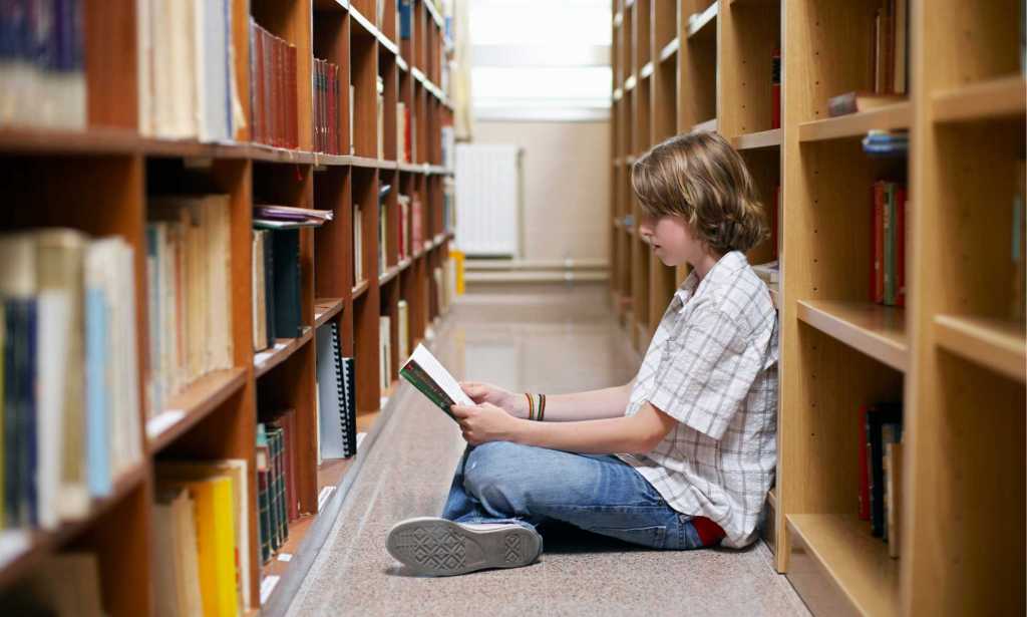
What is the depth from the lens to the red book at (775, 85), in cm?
263.5
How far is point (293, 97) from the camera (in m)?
2.354
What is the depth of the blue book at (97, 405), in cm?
114.6
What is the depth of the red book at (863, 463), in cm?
212.1
